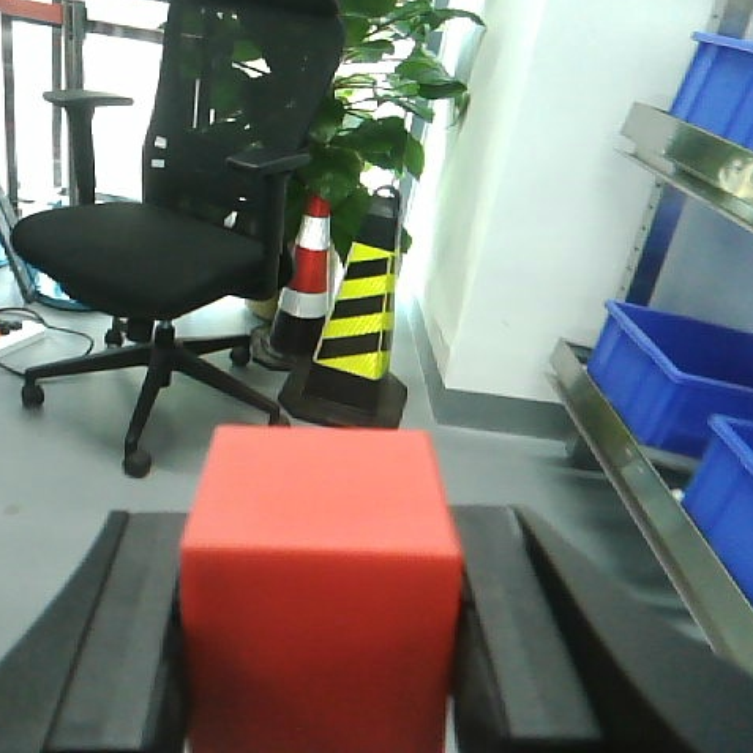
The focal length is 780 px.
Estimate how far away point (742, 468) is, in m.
1.141
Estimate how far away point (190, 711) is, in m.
0.089
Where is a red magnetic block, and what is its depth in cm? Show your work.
Location: (321, 570)
Endpoints: (182, 589), (458, 589)
Span in the image = 458 - 182 = 276 px
True span ≈ 2.9 cm
Distance = focal length × true span / span in the image = 780 × 2.9 / 276 = 8.2 cm
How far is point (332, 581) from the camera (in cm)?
8.2
